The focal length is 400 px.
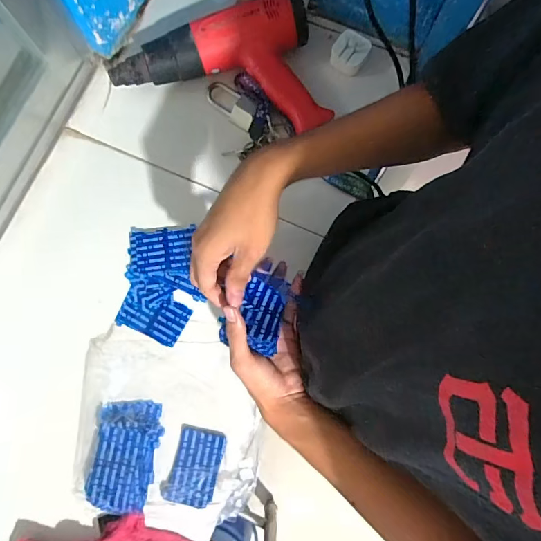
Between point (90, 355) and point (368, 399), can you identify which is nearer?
point (368, 399)

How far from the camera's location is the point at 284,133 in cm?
54.4

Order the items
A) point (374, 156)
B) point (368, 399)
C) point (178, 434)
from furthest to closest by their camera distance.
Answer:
point (178, 434) > point (374, 156) > point (368, 399)

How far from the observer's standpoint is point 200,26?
1.662 ft

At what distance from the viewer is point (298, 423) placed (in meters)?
0.40

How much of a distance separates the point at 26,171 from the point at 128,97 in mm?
171

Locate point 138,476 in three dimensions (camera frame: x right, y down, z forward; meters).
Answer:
(-0.157, 0.246, 0.480)

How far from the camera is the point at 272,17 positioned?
0.50 meters

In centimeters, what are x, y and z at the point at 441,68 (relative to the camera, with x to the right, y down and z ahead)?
(15.3, -18.2, 36.1)

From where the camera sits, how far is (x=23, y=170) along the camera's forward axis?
0.54 metres

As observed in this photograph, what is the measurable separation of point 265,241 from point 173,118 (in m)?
0.31

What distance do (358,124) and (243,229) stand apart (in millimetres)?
143

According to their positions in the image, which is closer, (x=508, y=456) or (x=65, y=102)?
(x=508, y=456)

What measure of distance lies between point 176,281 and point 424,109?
349 millimetres

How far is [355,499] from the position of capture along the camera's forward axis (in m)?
0.36

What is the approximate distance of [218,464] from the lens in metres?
0.49

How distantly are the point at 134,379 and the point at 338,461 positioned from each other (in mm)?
273

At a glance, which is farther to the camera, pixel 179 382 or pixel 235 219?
pixel 179 382

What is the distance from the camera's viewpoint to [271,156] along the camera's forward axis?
0.34 meters

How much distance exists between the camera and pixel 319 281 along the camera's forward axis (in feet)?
1.35

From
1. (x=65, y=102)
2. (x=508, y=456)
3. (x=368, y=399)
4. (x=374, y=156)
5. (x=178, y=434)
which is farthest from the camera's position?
(x=65, y=102)

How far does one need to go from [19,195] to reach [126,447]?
0.36 m

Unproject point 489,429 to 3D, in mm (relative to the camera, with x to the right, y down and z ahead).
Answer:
(104, 76, 191)
